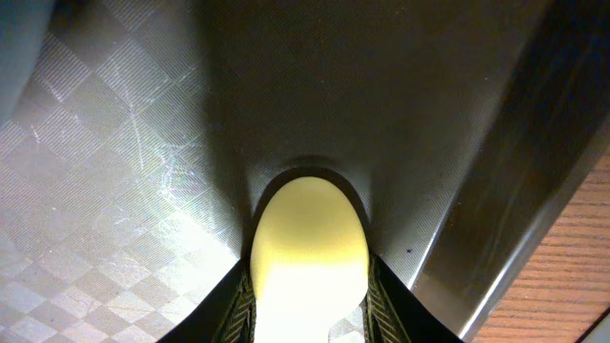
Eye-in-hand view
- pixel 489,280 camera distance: 85 mm.
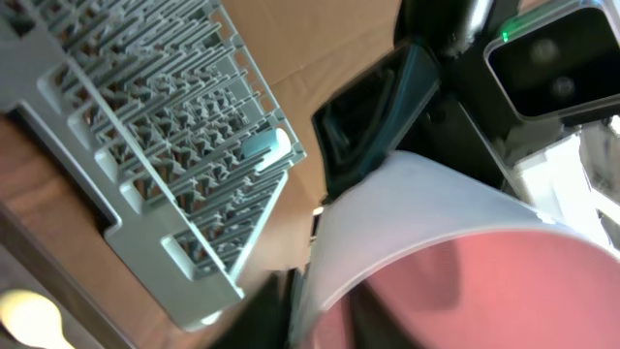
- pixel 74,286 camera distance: 299 mm.
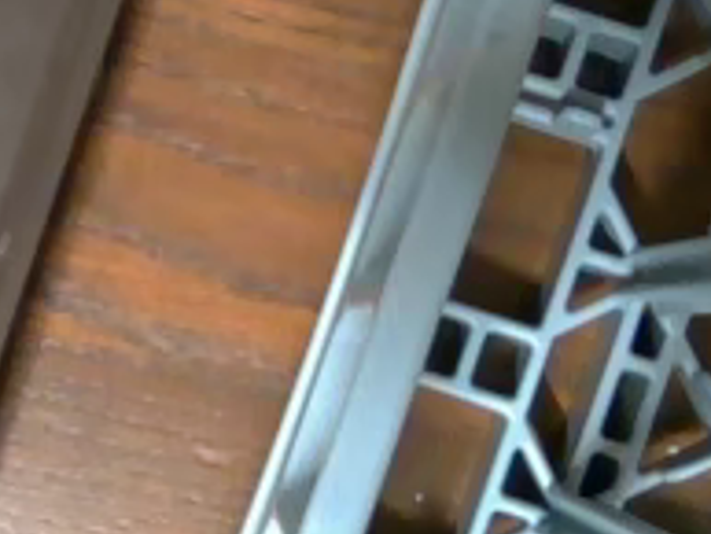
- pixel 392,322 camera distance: 176 mm.
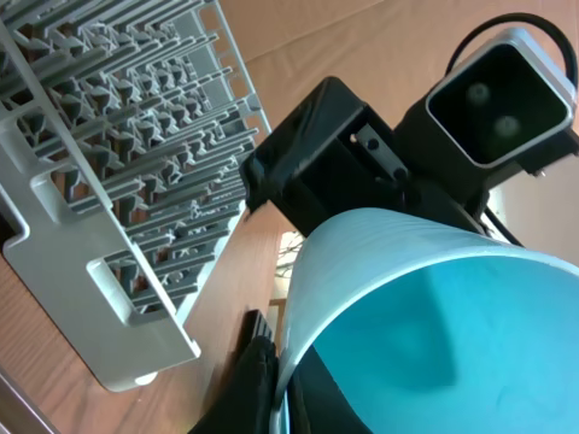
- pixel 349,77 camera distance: 788 mm.
